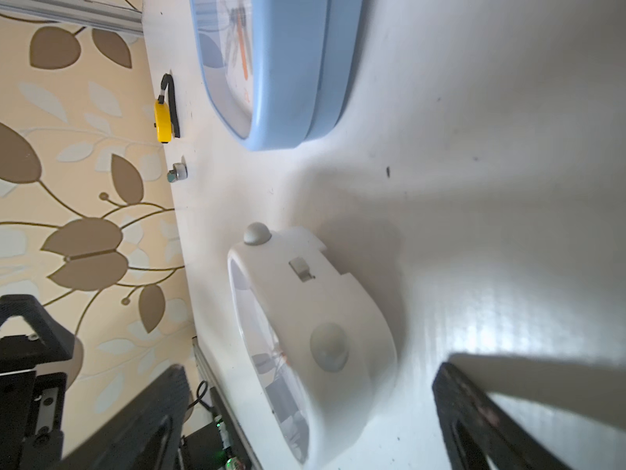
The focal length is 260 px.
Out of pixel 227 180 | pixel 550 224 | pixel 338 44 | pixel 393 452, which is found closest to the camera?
pixel 550 224

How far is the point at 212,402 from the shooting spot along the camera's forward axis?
0.520 m

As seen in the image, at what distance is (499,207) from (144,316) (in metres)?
0.776

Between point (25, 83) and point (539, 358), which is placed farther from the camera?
point (25, 83)

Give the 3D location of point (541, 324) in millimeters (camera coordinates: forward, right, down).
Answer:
(70, 59, 22)

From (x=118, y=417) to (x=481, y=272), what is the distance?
107 mm

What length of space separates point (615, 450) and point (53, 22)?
0.881 meters

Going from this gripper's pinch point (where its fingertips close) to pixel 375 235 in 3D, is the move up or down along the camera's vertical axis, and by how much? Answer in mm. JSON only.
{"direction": "up", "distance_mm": 49}

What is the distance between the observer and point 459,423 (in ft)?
0.275

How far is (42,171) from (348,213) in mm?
711

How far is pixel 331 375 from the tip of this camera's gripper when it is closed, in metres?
0.010

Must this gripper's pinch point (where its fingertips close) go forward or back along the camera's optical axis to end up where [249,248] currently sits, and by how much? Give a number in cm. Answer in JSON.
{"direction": "forward", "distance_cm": 2.7}

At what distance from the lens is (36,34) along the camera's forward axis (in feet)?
1.659

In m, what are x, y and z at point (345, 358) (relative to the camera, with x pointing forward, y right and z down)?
(0.094, 0.012, 0.041)

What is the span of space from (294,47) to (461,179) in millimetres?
63

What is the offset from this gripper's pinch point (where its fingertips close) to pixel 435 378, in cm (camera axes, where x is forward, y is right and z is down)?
(0.3, 4.7, 0.0)

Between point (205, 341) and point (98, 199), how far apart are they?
1.279ft

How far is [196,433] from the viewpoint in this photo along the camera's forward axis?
0.461 m

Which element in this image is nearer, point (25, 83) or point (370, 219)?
point (370, 219)

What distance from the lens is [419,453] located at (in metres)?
0.112

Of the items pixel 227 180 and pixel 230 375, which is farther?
pixel 230 375

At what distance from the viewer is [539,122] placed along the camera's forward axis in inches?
2.44

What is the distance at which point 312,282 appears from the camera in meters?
0.109

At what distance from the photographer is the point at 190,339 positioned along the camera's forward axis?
727mm

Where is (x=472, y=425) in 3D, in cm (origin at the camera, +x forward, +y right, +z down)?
(7.7, 4.5, 5.1)

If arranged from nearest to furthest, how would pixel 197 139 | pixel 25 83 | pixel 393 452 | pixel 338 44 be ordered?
pixel 338 44 → pixel 393 452 → pixel 197 139 → pixel 25 83

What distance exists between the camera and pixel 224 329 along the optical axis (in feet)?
1.209
